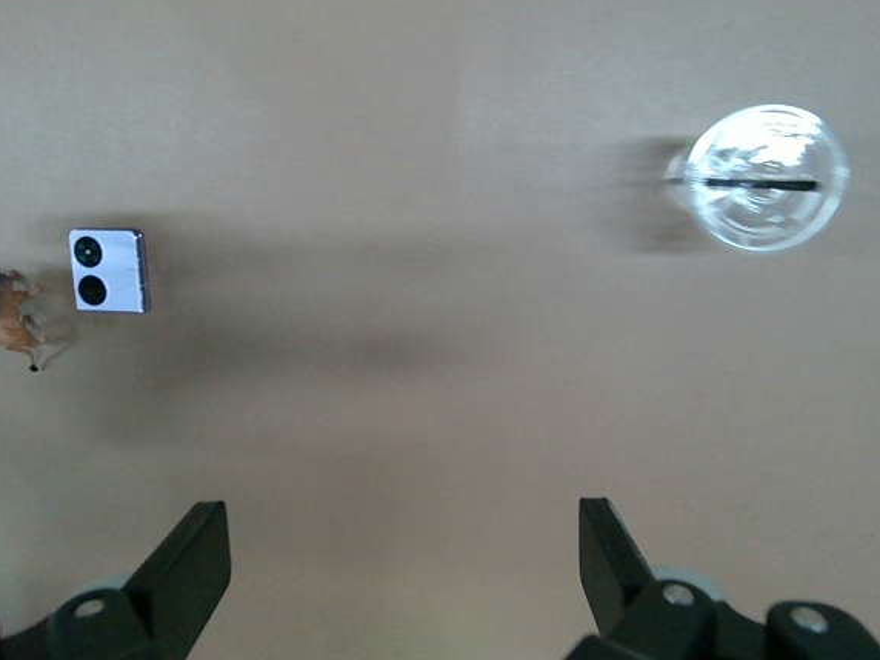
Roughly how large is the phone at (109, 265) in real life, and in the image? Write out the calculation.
Physical size ≈ 8.6 cm
Endpoints: (109, 228), (109, 311)
Apparent size = 311 − 228 = 83 px
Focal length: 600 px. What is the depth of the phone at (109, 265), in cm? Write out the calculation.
Distance from the camera = focal length × physical size / apparent size = 600 × 8.6 / 83 = 62.2 cm
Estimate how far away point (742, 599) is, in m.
0.598
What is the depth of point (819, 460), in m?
0.561
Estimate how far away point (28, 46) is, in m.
0.587
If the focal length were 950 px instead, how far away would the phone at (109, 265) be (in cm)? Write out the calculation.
Distance from the camera = focal length × physical size / apparent size = 950 × 8.6 / 83 = 98.4 cm
